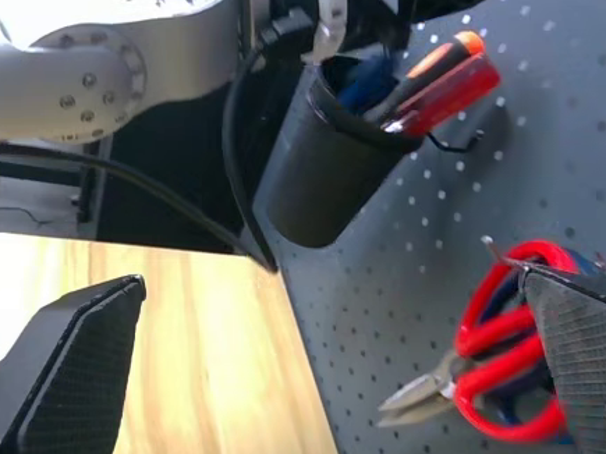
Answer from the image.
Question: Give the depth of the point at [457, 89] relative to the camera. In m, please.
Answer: 0.312 m

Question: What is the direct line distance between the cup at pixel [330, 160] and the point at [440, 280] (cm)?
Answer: 10.5 cm

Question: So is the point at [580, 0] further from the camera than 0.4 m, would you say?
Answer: No

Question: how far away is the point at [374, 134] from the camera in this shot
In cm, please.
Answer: 30.7 cm

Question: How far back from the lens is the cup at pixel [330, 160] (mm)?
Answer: 330 mm

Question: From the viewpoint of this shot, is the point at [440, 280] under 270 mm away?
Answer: No

